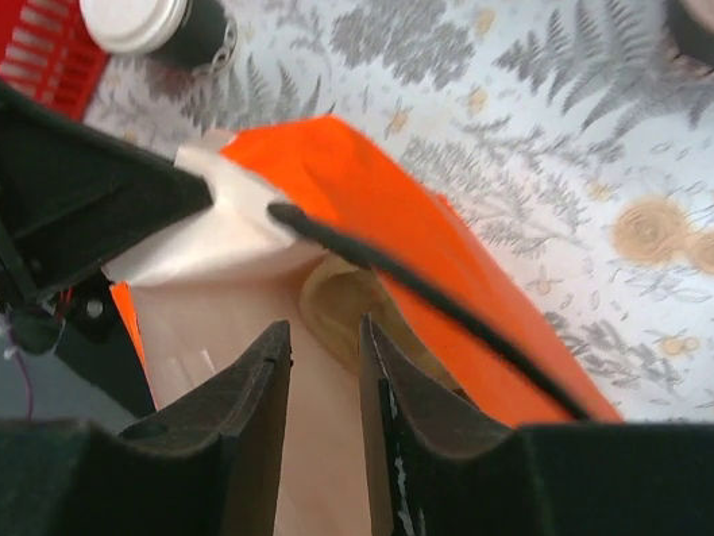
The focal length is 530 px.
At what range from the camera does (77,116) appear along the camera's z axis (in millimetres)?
518

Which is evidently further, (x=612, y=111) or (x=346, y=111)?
(x=346, y=111)

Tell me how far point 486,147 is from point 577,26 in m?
0.10

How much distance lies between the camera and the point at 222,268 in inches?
9.05

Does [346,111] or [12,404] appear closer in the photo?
[346,111]

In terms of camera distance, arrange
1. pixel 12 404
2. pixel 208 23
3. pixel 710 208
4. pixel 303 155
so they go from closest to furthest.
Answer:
1. pixel 303 155
2. pixel 710 208
3. pixel 208 23
4. pixel 12 404

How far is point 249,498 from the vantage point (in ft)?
0.25

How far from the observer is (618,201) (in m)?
0.37

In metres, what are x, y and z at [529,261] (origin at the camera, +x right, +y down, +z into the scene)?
(0.125, -0.005, 0.392)

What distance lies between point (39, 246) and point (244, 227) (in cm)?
7.9

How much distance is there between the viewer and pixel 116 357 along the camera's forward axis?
1.695 ft

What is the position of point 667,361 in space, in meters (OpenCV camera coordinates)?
(0.208, 0.063, 0.365)

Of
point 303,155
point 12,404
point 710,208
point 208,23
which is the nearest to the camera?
point 303,155

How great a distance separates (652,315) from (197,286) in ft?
0.99

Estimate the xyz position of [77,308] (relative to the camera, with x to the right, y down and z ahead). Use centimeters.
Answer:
(-28.8, 4.2, 52.9)

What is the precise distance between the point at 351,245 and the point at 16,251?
0.11 m

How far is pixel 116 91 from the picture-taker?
0.51m

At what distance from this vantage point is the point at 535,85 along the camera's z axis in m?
0.39

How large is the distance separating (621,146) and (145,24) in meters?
0.34

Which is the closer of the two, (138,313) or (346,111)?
(138,313)

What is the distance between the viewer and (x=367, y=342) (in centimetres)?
12.5

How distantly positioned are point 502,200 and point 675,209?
11.1 cm

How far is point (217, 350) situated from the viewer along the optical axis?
0.862 feet
